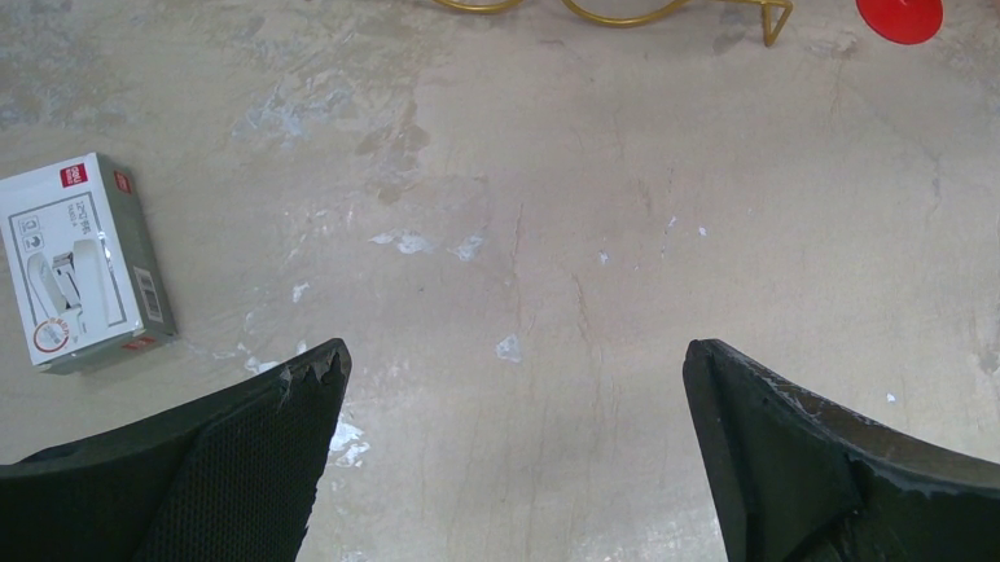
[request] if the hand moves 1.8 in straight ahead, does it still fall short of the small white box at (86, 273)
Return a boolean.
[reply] True
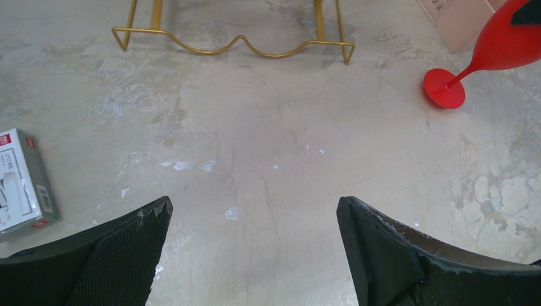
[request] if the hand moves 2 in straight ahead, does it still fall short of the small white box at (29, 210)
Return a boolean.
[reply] True
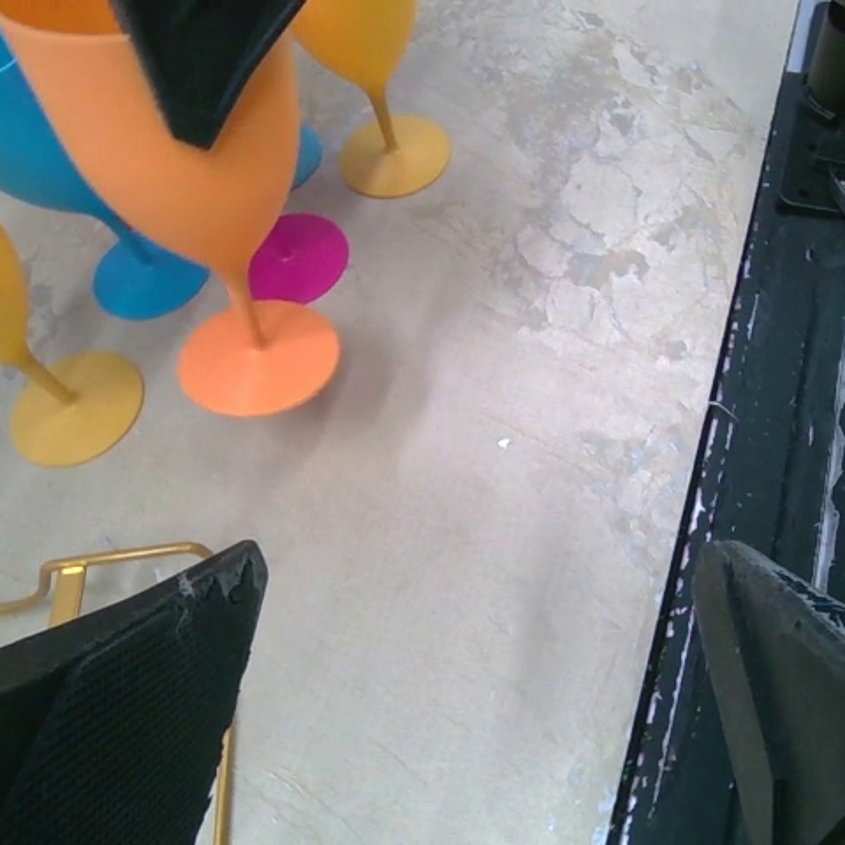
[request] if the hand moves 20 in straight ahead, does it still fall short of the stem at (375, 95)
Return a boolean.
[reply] False
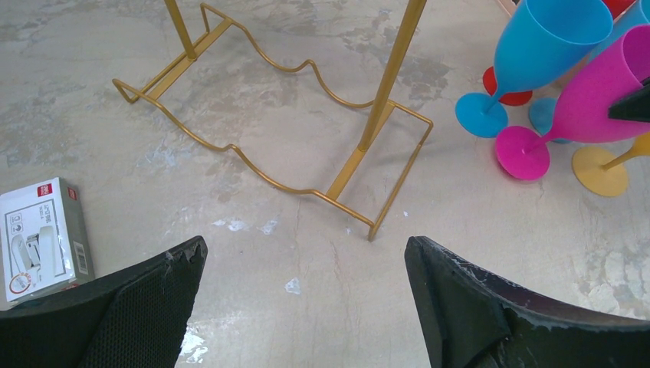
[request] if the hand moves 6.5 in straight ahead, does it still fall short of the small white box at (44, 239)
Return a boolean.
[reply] False
